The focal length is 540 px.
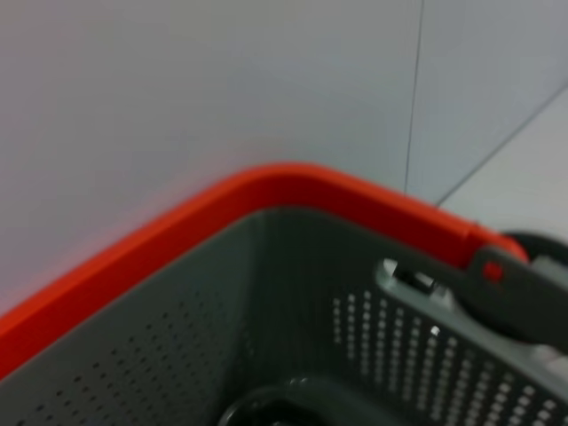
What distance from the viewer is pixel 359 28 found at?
1.007ft

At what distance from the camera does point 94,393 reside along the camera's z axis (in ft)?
0.877

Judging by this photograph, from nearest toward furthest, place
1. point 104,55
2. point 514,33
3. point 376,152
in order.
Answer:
point 104,55 < point 376,152 < point 514,33

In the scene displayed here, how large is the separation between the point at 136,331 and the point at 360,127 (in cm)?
18.8

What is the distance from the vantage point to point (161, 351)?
0.289m

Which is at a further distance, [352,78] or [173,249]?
[352,78]

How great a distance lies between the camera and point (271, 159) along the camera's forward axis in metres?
0.303

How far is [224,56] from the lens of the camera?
0.816 ft

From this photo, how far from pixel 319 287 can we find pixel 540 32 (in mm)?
342

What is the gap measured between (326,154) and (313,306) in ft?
0.311

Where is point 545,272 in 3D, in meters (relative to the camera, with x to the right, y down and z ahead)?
(0.101, 0.021, 0.207)

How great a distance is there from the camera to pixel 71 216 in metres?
0.229

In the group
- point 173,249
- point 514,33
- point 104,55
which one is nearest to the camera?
point 104,55

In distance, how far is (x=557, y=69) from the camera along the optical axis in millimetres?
563

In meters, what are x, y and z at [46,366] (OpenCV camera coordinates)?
(-0.101, 0.066, 0.238)

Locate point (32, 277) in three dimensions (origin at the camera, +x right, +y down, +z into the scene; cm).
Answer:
(-10.3, 2.6, 22.9)

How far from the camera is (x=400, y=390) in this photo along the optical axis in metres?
0.334

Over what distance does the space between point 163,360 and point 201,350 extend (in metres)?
0.026

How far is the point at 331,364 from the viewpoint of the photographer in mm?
370

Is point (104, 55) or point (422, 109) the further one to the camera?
point (422, 109)

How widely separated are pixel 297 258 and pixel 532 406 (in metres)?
0.134

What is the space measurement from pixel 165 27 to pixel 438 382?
0.228m

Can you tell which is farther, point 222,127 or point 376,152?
point 376,152
